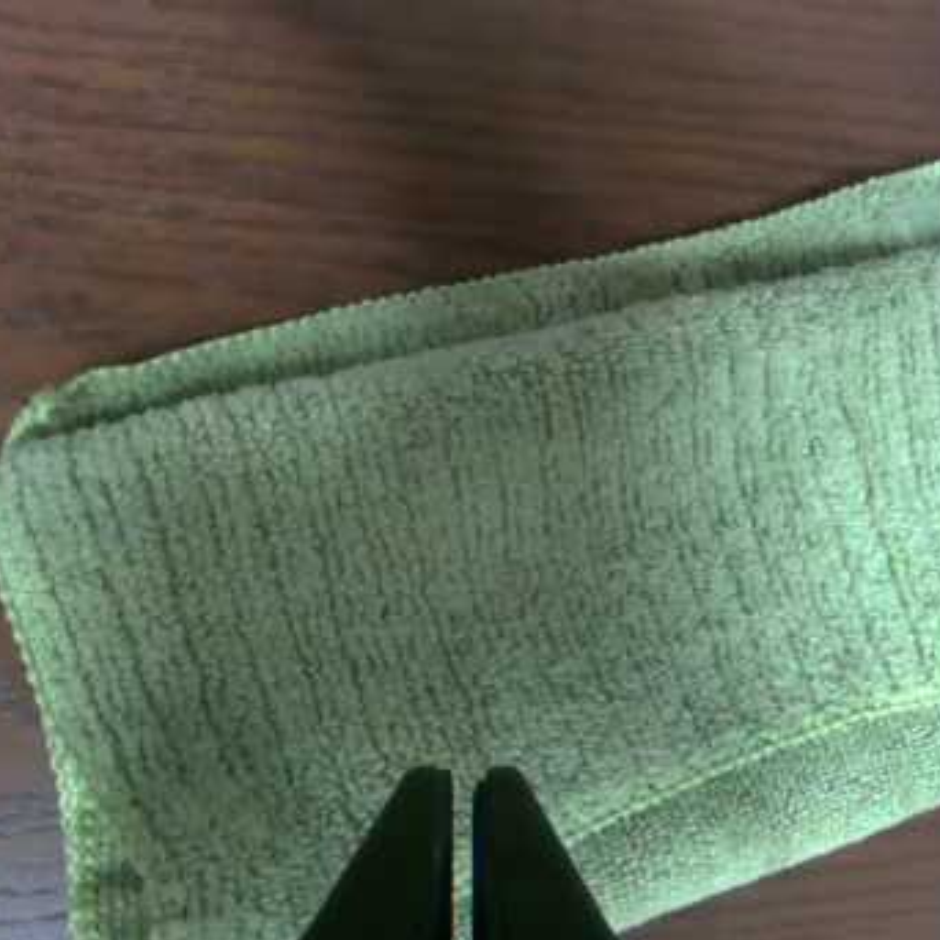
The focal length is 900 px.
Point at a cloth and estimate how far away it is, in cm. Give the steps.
Pixel: (740, 523)
Edges: (636, 251), (785, 865)
Apparent span = sqrt((785 - 636)**2 + (865 - 251)**2) = 632 px
Actual span ~ 11.7 cm
Depth = focal length * actual span / apparent span = 900 * 11.7 / 632 = 16.7 cm
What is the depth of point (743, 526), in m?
0.167
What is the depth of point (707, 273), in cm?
17.7
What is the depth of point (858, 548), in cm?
17.1
